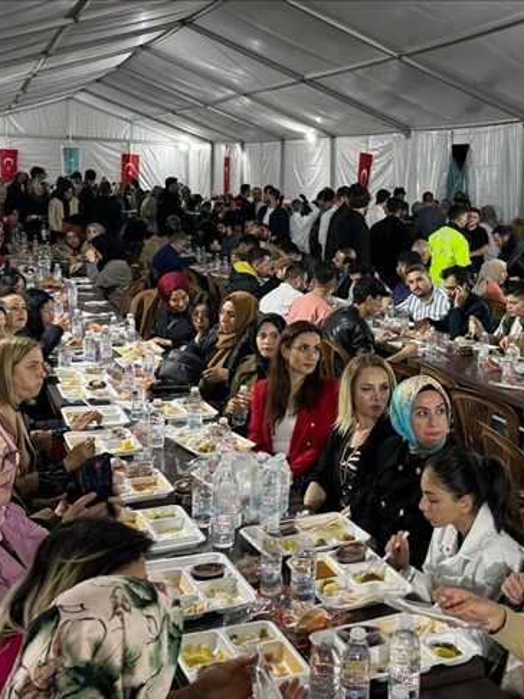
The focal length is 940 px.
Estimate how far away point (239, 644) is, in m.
2.531
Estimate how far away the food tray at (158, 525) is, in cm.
340.2
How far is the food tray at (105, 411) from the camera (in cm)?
497.7
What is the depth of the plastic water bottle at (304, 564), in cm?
286.3
